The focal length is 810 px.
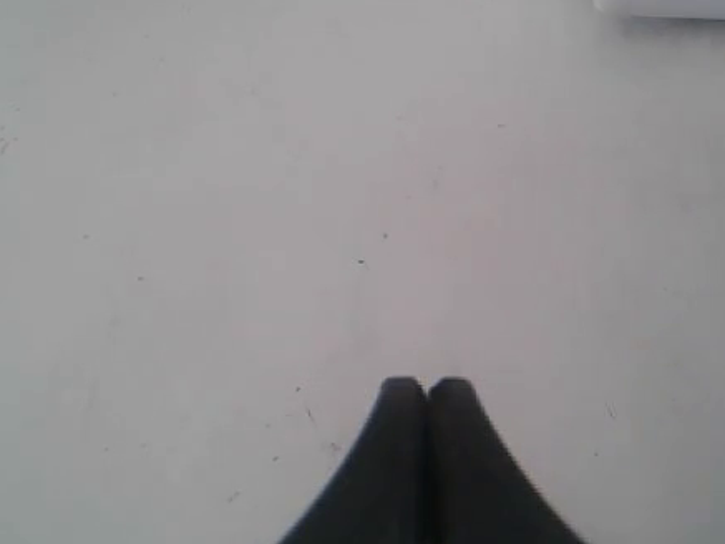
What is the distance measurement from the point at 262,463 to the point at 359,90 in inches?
8.85

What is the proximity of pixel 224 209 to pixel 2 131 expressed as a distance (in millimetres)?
198

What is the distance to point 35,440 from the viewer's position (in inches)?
13.08

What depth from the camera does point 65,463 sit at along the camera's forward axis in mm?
318

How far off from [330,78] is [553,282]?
20.4 cm

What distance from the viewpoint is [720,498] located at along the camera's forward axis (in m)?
0.235

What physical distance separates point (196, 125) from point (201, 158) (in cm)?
3.2

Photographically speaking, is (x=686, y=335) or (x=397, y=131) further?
(x=397, y=131)

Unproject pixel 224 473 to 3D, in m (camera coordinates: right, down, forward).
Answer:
(-0.047, 0.069, 0.292)

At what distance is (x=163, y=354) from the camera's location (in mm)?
345

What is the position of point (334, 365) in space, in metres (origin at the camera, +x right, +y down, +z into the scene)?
(-0.011, 0.035, 0.314)

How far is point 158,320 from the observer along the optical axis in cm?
35.9

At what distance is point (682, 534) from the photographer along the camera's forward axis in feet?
0.759

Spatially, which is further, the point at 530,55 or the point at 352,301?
the point at 530,55

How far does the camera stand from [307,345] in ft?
1.065

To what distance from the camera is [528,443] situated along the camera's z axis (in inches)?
10.45

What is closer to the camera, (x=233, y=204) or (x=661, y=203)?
(x=661, y=203)

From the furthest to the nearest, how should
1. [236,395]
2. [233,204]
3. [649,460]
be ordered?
[233,204] > [236,395] > [649,460]

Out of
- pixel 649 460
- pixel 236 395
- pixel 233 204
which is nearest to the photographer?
pixel 649 460

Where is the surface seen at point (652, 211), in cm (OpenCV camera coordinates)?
(11.7, -2.4, 32.2)

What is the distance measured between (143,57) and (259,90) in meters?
0.111

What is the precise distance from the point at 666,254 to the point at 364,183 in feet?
0.474

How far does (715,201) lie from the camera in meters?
0.316
